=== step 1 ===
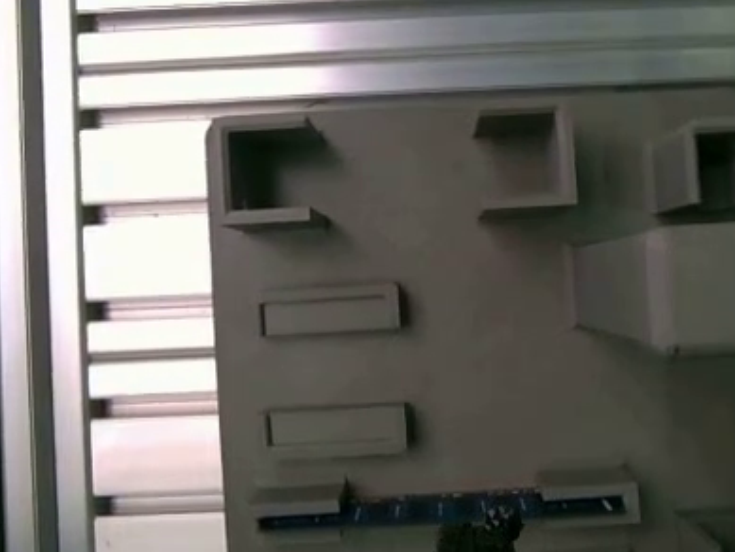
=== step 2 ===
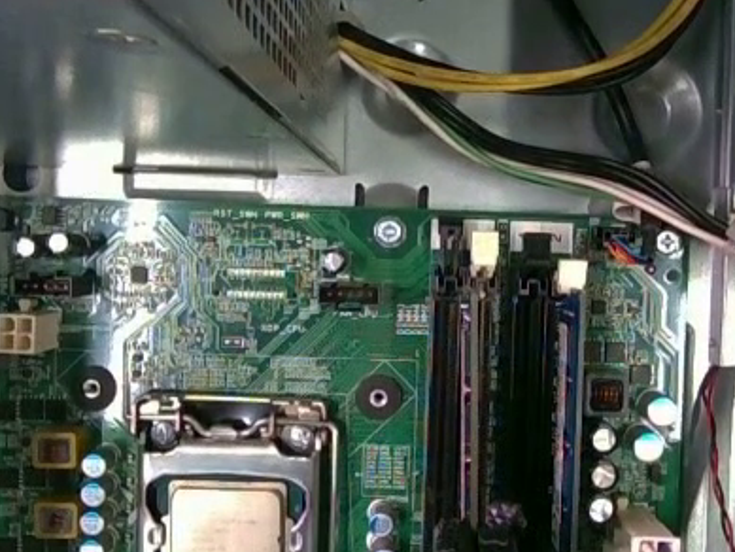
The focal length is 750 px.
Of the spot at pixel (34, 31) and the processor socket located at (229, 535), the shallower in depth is the spot at pixel (34, 31).
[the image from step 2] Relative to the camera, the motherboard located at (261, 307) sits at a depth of 7.9 inches.
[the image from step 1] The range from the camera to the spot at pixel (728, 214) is 11.4 inches.
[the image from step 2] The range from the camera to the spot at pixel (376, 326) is 7.8 inches.
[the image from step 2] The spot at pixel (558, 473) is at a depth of 6.9 inches.
